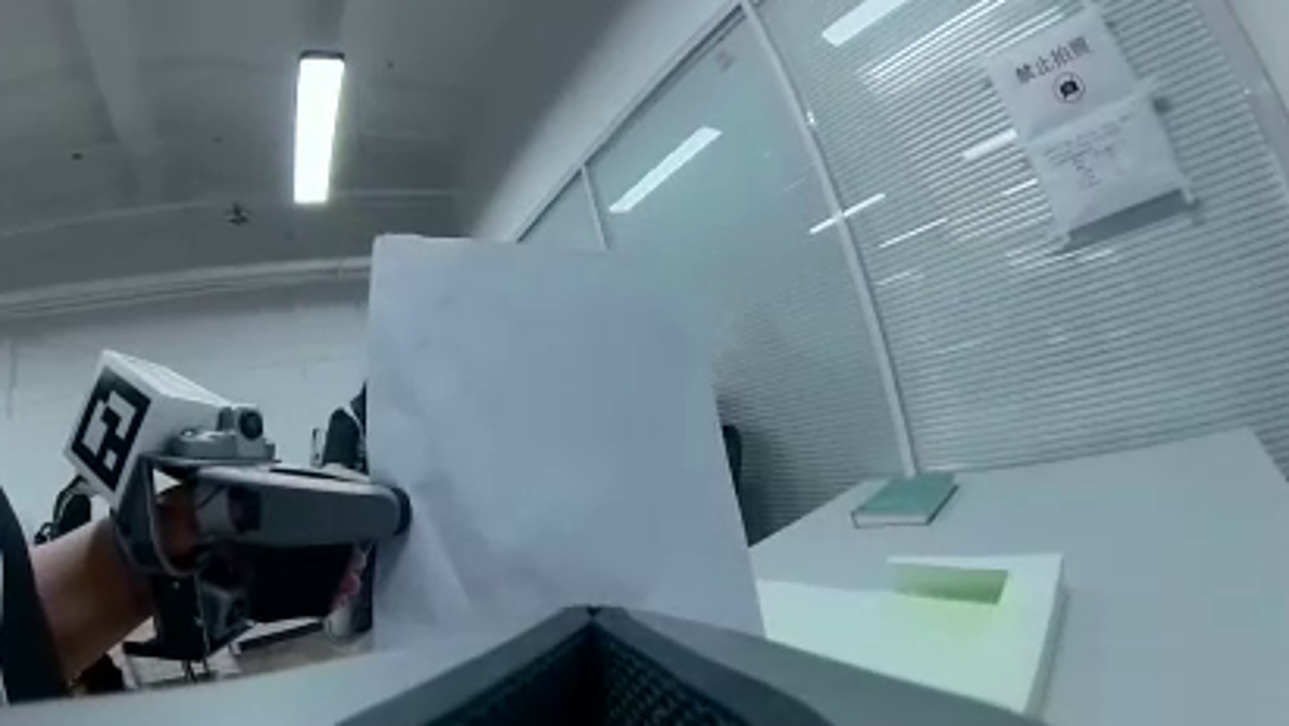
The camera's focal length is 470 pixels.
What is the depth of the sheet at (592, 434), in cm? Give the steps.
Actual size ~ 19.2 cm
Endpoints: (367, 442), (717, 430)
Size in pixels = sqrt((717 - 367)**2 + (442 - 430)**2) = 350 px
Depth = focal length * actual size / size in pixels = 470 * 19.2 / 350 = 25.8 cm
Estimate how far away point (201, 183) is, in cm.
300.6
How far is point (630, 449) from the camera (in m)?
0.25
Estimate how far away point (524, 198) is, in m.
2.92
